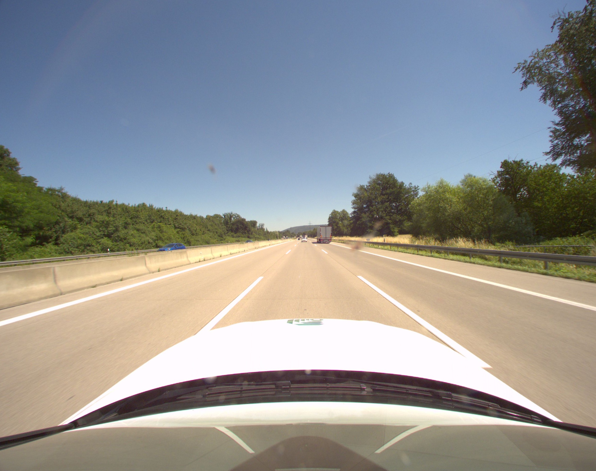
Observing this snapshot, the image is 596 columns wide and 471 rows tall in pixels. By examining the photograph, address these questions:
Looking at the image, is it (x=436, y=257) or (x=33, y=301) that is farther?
(x=436, y=257)

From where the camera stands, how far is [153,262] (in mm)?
10358

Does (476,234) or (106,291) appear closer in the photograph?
(106,291)

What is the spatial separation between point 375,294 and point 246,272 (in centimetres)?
586

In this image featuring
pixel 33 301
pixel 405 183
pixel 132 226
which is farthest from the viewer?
pixel 405 183

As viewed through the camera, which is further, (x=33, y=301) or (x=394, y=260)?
(x=394, y=260)

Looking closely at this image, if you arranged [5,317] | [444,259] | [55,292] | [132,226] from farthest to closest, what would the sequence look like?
[132,226]
[444,259]
[55,292]
[5,317]

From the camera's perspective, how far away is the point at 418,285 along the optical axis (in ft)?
22.0

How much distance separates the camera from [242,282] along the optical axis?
7.55 meters

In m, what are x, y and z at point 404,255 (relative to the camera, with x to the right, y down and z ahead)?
(7.61, 1.60, 16.59)

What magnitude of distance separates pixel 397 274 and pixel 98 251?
4085cm

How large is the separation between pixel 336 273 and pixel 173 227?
60.4 m

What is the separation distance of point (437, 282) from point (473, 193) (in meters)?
21.7

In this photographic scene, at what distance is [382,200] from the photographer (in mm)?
65492

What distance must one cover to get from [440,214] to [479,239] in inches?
175

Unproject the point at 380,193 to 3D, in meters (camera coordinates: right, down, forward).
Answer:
(23.71, -12.01, 67.66)

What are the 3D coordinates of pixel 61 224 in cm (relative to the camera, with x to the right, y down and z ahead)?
(-3595, -144, 3336)

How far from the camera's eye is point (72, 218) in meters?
37.7

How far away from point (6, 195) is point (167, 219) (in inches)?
1282

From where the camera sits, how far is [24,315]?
4.58 meters

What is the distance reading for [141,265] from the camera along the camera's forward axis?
31.2 feet

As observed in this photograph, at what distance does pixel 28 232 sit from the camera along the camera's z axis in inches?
1198

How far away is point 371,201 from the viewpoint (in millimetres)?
62759
